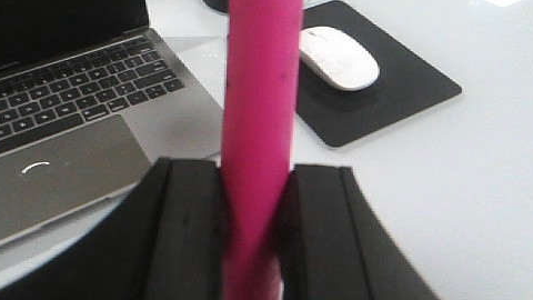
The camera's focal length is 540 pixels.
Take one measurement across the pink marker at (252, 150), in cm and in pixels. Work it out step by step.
True span ≈ 1.3 cm
Opposite edges: (222, 149), (288, 153)
Span in pixels = √((288 - 222)² + (153 - 149)²) = 66 px
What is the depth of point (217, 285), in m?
0.085
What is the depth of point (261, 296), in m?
0.112
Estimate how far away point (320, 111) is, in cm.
51.5
